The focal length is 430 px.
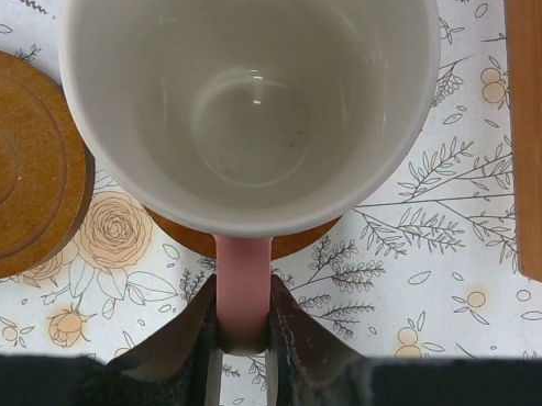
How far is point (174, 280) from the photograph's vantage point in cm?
20.7

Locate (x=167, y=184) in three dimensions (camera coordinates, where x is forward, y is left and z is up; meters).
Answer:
(0.110, 0.027, 0.005)

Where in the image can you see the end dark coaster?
[175,233]

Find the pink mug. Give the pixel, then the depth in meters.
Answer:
(249,94), 0.164 meters

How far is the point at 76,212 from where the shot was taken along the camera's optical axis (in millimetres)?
194

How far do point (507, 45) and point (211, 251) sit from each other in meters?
0.165

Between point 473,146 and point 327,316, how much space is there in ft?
0.346

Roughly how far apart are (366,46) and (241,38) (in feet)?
0.146

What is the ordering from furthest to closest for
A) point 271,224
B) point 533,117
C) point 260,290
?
point 533,117 → point 260,290 → point 271,224

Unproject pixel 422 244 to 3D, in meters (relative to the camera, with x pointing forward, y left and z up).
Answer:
(0.208, -0.072, -0.020)

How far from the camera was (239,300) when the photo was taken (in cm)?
11.9

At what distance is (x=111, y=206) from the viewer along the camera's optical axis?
0.205 meters

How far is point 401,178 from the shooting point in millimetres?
207

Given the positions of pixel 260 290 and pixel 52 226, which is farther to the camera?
pixel 52 226

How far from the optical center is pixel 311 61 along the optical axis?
0.143 meters

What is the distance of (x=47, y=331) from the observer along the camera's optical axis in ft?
0.677

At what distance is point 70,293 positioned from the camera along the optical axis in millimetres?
206

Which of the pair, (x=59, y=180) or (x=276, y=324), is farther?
(x=59, y=180)

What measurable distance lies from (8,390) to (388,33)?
107 millimetres
